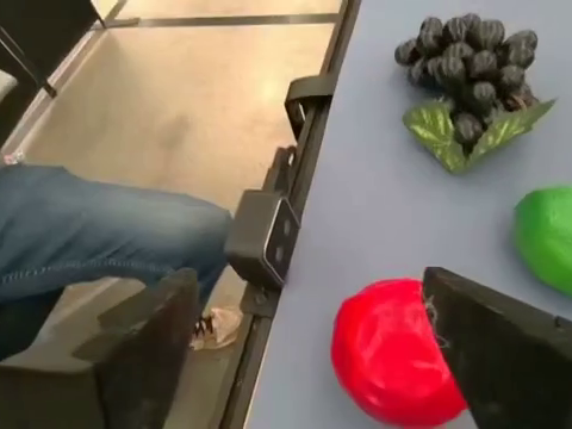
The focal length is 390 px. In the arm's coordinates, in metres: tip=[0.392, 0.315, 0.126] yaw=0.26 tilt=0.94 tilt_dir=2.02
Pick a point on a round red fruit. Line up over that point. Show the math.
Round red fruit: pixel (399, 355)
Going straight down, the gripper lands at: (339, 346)
Error right in the picture ≈ 0.025 m
Error up in the picture ≈ -0.008 m
Picture right, in the arm's axes = (cos(yaw), sin(yaw)) = (cos(0.26), sin(0.26)) = (0.966, 0.257)
Picture up, in the arm's axes = (-sin(yaw), cos(yaw)) = (-0.257, 0.966)
Move = error right · picture right + error up · picture up = 0.025 · (0.966, 0.257) + (-0.008) · (-0.257, 0.966) = (0.026, -0.001) m
New position = tip + move = (0.392, 0.315) + (0.026, -0.001) = (0.418, 0.314) m
Length of the move = √(0.026² + (-0.001)²) = 0.026 m
Lined up before the move (within 0.02 m)? 0.026 ≥ 0.02, so no
